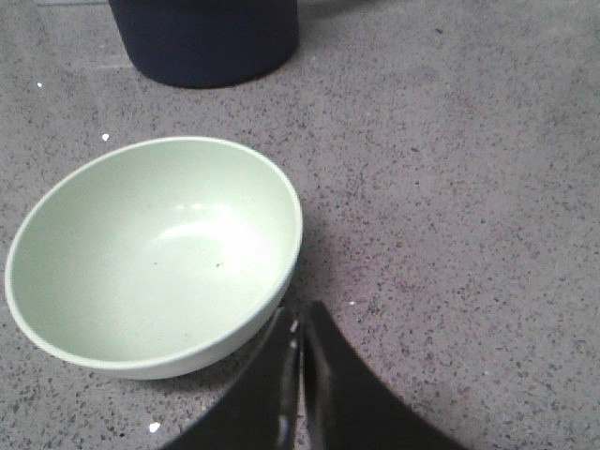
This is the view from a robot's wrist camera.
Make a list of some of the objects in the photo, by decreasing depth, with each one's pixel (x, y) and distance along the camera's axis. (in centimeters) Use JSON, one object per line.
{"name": "dark blue pot", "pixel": [186, 43], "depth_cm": 35.8}
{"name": "light green bowl", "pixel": [159, 258], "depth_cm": 27.5}

